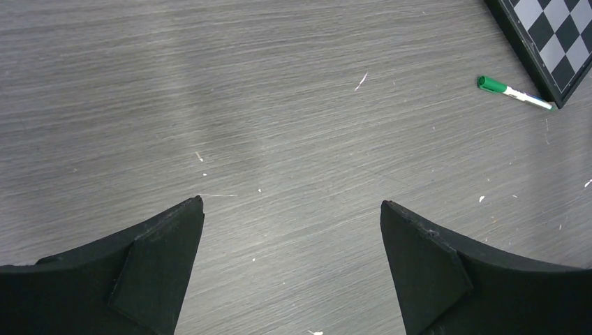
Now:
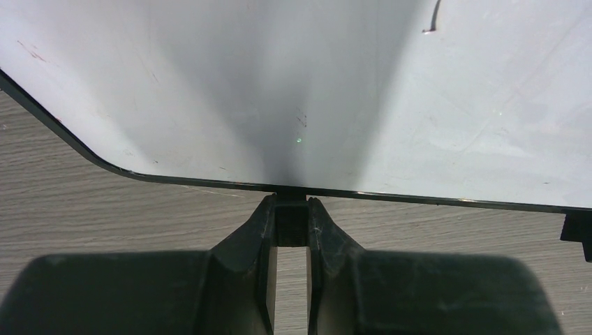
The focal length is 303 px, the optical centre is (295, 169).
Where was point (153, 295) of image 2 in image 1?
on the gripper
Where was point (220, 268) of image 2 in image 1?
on the gripper
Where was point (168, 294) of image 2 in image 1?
on the gripper
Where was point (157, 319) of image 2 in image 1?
on the gripper
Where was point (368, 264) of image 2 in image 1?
on the gripper
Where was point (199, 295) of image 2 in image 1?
on the gripper
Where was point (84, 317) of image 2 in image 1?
on the gripper
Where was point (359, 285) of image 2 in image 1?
on the gripper
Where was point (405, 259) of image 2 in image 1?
on the gripper
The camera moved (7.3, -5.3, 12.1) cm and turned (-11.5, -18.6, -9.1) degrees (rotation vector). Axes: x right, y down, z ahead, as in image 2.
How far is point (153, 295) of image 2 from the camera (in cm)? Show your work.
Same point in image 1: it moves with the camera, so can't triangulate
Estimated depth ≈ 3.1 cm
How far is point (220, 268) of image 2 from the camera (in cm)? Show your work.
Same point in image 1: it moves with the camera, so can't triangulate
Estimated depth ≈ 4.1 cm
